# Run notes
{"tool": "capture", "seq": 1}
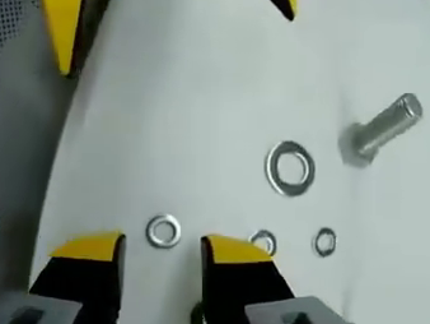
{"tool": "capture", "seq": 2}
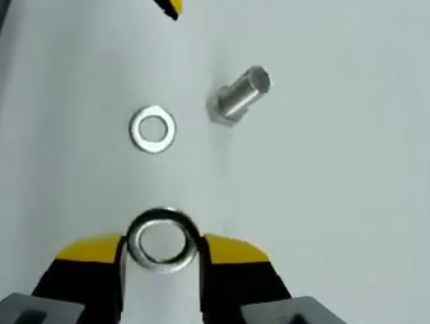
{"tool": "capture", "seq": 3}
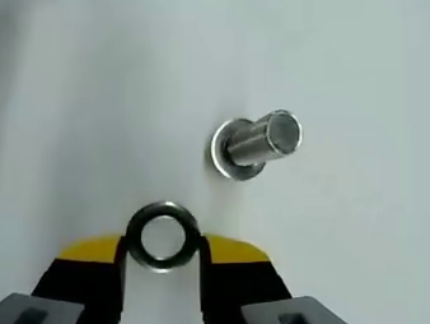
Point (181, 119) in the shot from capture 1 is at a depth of 16.8 centimeters.
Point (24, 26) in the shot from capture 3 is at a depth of 14.1 centimeters.
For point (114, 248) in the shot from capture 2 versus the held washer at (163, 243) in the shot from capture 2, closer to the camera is point (114, 248) in the shot from capture 2.
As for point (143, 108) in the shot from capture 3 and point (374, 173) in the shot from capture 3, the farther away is point (374, 173) in the shot from capture 3.
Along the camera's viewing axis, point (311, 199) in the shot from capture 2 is 24.0 centimeters out.
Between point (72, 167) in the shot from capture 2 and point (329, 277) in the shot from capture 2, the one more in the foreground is point (72, 167) in the shot from capture 2.
